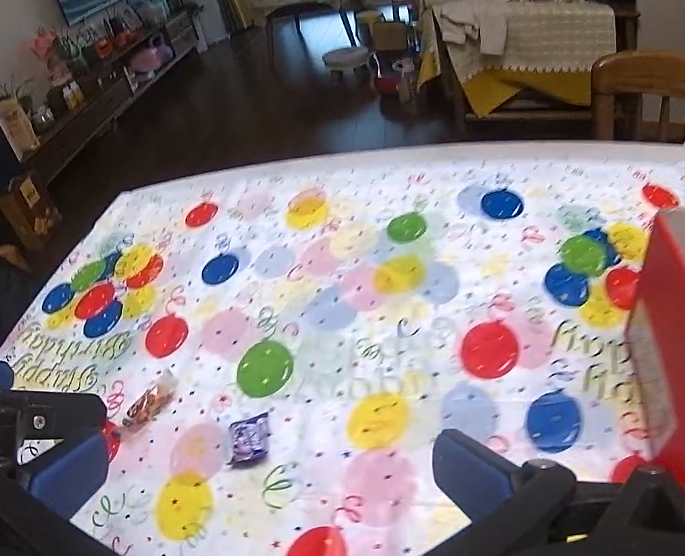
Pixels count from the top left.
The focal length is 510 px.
- farther from camera (the surface at column 381, row 222 vs the surface at column 495, row 126): the surface at column 495, row 126
- the surface at column 449, row 527 z distance from camera: 0.9 feet
- the surface at column 407, row 105-the surface at column 351, row 263 closer to camera: the surface at column 351, row 263
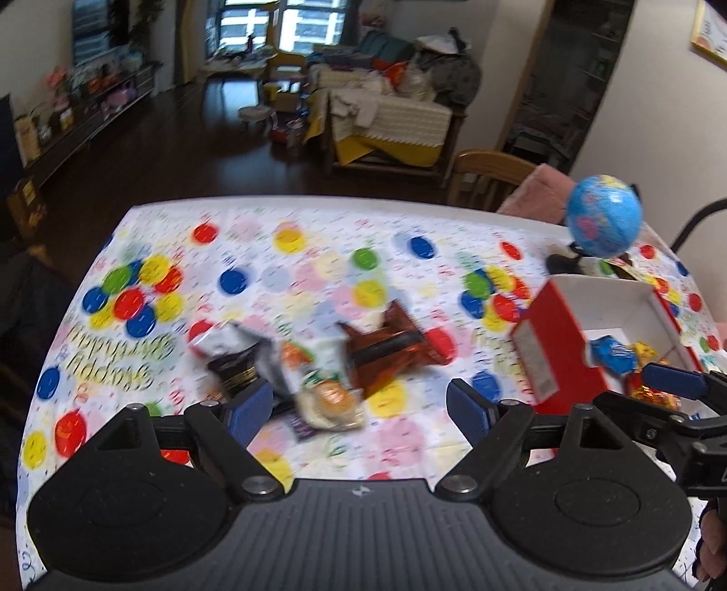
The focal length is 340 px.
- farther from camera (the surface at column 164, row 97 vs the surface at column 395, row 153): the surface at column 164, row 97
- the surface at column 298, row 48 z distance from camera: 11.8 feet
- the surface at column 251, row 32-the surface at column 557, row 435 closer to camera: the surface at column 557, row 435
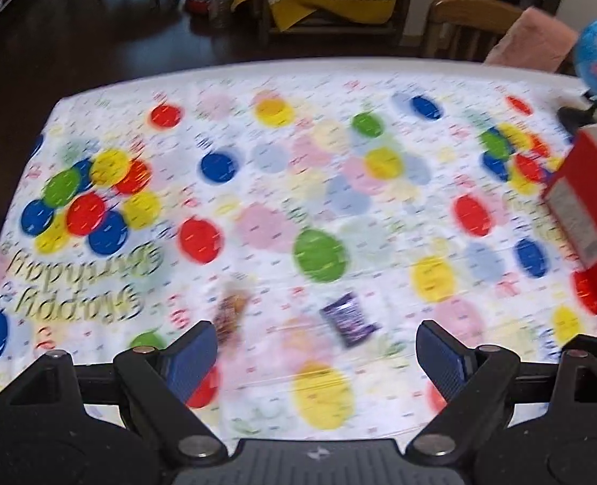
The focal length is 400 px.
- farther from camera (the surface at column 33, row 23 vs the surface at column 168, row 425): the surface at column 33, row 23
- the surface at column 103, row 29 z distance from camera: 6.8 feet
- the surface at column 392, row 22-the surface at column 385, row 194 closer to camera: the surface at column 385, row 194
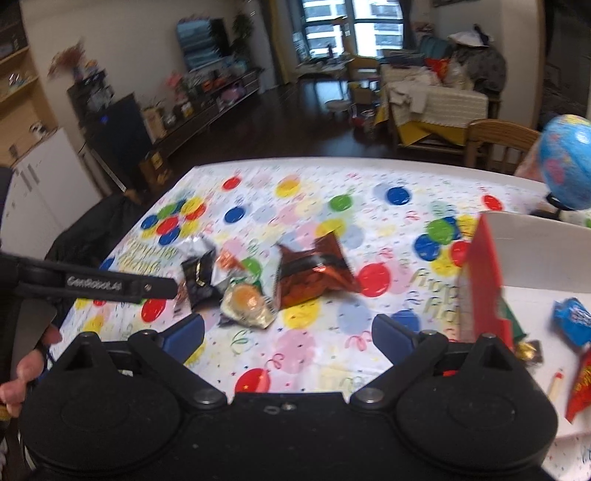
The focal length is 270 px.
- farther from camera (the surface at column 335, row 104 vs the surface at column 400, row 63): the surface at column 335, row 104
- the surface at column 308, row 314 z distance from camera: 1.0 feet
- the surface at column 417, row 356-the surface at column 376, row 184 closer to camera: the surface at column 417, row 356
